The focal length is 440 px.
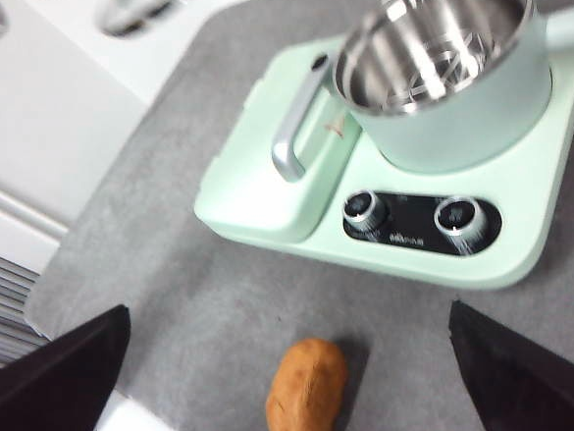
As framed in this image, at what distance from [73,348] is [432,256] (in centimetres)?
29.2

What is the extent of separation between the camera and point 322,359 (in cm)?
36.4

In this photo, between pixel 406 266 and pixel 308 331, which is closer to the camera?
pixel 406 266

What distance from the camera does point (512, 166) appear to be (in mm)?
339

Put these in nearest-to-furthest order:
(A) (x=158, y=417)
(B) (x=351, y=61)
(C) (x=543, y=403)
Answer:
(C) (x=543, y=403)
(B) (x=351, y=61)
(A) (x=158, y=417)

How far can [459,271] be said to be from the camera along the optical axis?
1.063ft

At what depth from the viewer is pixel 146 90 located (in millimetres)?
1561

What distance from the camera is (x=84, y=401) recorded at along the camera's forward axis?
0.101 meters

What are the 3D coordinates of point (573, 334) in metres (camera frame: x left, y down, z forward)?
(-0.199, 0.083, 0.308)

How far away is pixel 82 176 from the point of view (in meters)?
1.504

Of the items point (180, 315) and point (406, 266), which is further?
point (180, 315)

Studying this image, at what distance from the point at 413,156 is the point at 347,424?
0.229 meters

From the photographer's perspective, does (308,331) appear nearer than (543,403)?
No

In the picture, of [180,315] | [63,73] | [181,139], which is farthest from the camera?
[63,73]

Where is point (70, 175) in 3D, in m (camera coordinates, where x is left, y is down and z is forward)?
(0.717, -0.133, 1.473)

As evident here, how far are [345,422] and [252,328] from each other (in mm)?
149

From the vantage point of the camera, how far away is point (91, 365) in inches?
4.05

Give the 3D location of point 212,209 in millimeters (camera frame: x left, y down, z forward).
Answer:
(82, -6, 484)

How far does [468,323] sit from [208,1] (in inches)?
44.56

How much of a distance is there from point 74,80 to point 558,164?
4.916ft

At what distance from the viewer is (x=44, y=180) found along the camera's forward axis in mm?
1417

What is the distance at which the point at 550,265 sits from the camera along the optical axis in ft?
1.112

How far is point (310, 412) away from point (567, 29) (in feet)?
1.099
